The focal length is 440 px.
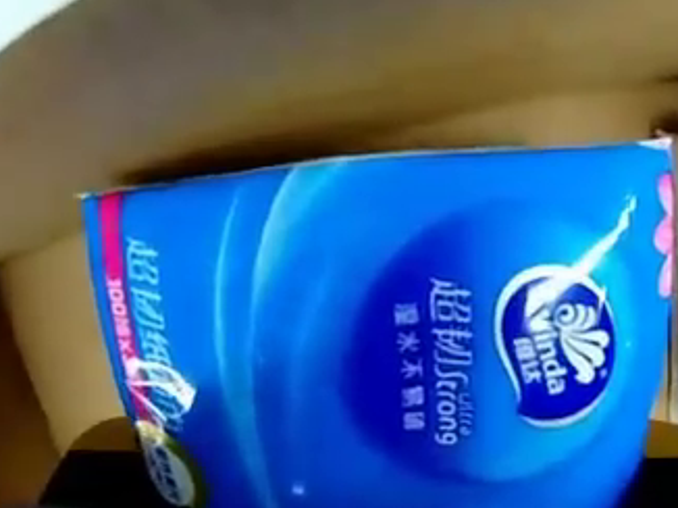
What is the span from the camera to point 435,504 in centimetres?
6.1

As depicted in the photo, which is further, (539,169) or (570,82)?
(570,82)

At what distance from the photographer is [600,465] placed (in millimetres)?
58

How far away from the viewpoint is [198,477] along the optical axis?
0.064m

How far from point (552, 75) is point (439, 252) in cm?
5.2

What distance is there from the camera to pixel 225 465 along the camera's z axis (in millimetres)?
63

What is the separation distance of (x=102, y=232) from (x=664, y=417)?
0.161 m

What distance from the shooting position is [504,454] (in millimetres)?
59

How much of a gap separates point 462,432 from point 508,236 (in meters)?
0.029

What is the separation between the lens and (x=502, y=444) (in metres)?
0.058

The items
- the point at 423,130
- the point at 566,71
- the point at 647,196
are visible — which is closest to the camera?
the point at 647,196

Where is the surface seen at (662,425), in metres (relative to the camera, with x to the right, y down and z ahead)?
(0.077, 0.044, 0.079)

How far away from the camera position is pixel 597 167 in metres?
0.052

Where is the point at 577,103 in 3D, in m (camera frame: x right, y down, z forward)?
(0.063, -0.040, 0.099)

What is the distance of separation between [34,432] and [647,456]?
19.2 cm

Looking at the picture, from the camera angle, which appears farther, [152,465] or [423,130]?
[423,130]

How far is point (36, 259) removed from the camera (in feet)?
0.409

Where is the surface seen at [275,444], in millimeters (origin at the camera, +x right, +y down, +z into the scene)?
(-10, 29, 61)

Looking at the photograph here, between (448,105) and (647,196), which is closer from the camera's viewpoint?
(647,196)

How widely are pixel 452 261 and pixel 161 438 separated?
0.180 ft

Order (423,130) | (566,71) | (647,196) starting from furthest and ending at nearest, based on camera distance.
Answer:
(423,130), (566,71), (647,196)

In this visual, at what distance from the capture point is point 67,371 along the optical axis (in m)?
0.129

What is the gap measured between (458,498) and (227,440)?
0.122ft
